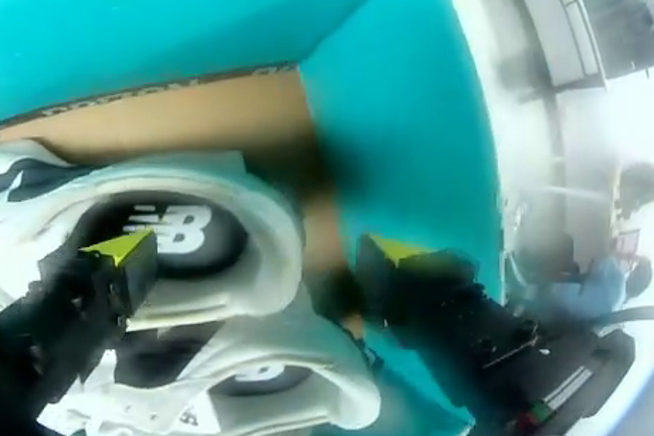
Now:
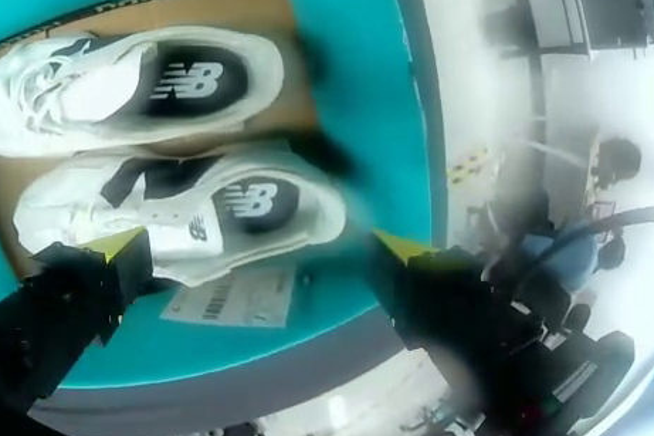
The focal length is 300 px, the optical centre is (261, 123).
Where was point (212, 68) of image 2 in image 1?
[195, 214]
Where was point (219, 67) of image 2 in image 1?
[205, 212]
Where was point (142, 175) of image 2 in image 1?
[111, 350]
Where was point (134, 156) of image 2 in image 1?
hidden
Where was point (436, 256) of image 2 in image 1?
on the gripper
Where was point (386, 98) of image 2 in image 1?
hidden
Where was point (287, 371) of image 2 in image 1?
out of view
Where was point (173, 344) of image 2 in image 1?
out of view
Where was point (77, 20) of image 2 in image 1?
[28, 122]
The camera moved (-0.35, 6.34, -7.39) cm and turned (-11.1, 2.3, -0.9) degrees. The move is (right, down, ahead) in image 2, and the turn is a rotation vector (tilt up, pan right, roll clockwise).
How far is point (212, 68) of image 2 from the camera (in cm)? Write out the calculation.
Same point in image 1: (195, 214)
Lens distortion: small
Without the rotation = (195, 214) rotated by (11.1, -2.3, 0.9) degrees = (184, 153)
Shift in y = 153 - 68 = 85 px
Pixels from centre = 153 - 123 = 30 px
Depth = (focal length * move down - pixels from centre * move ahead) / shift = (300 * 6.34 - 30 * (-7.39)) / 85 = (1902 - (-221.7)) / 85 = 2123.7 / 85 = 25.0 cm
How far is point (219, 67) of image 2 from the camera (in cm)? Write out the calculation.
Same point in image 1: (205, 212)
Lens distortion: small
Without the rotation = (205, 212) rotated by (11.1, -2.3, 0.9) degrees = (194, 151)
Shift in y = 151 - 67 = 84 px
Pixels from centre = 151 - 123 = 28 px
Depth = (focal length * move down - pixels from centre * move ahead) / shift = (300 * 6.34 - 28 * (-7.39)) / 84 = (1902 - (-206.92)) / 84 = 2108.92 / 84 = 25.1 cm
